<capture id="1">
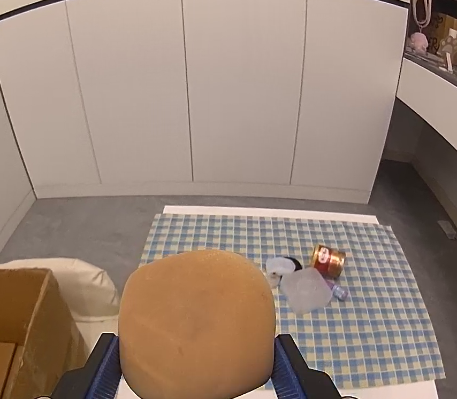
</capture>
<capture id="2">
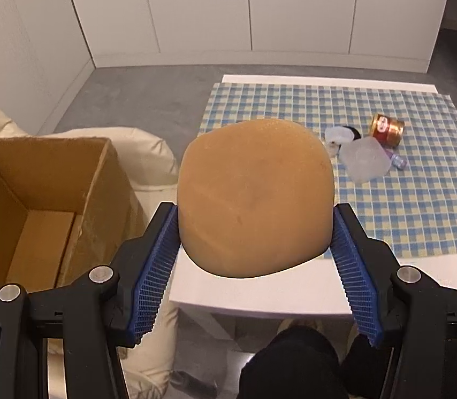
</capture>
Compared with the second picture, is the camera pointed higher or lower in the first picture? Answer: higher
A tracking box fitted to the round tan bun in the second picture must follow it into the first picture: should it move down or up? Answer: down
